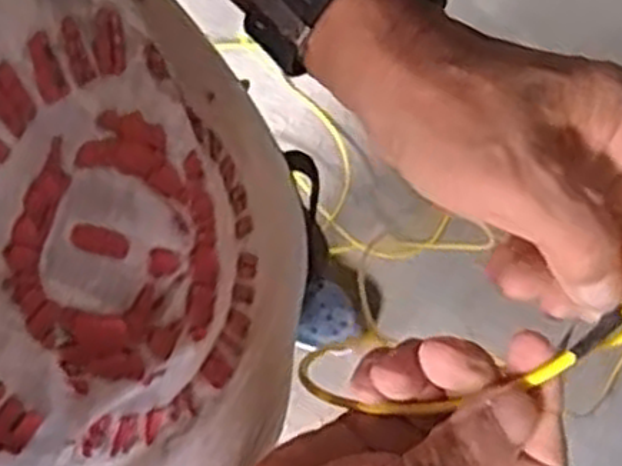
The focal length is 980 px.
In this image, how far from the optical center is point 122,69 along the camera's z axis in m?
0.263

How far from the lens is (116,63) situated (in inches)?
10.27

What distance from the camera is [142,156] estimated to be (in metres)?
0.274

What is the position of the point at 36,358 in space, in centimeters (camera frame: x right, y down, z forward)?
(-7.1, 3.2, 25.4)

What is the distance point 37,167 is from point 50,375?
0.180 ft

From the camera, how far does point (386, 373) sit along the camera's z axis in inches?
12.38

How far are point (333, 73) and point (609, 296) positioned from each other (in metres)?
0.112

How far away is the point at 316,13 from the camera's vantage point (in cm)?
31.0

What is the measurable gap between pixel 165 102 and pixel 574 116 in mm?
122

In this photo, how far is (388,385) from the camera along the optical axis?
12.49 inches

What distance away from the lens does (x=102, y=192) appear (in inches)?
10.42

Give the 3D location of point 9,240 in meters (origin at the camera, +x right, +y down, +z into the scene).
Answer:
(-0.075, 0.002, 0.244)

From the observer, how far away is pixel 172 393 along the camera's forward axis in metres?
0.291

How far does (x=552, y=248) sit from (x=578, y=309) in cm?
3.7

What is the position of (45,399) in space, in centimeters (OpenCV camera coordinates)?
(-6.9, 4.3, 25.5)

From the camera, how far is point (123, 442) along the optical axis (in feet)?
0.923

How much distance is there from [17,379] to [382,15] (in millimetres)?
151

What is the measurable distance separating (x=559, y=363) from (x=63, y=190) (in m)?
0.163
